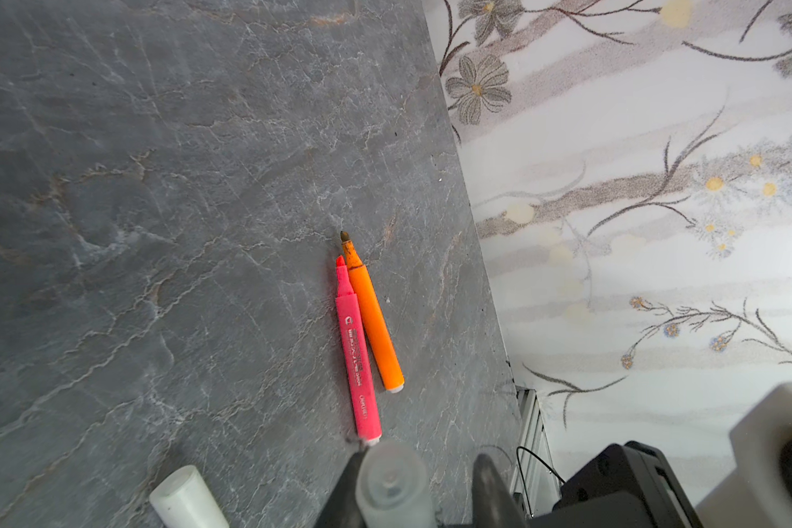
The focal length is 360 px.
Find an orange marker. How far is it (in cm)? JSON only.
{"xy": [374, 323], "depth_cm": 26.4}
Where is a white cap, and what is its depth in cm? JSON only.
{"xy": [184, 504], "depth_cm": 14.0}
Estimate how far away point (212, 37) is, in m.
0.199
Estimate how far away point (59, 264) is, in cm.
12.9
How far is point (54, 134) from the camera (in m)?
0.133
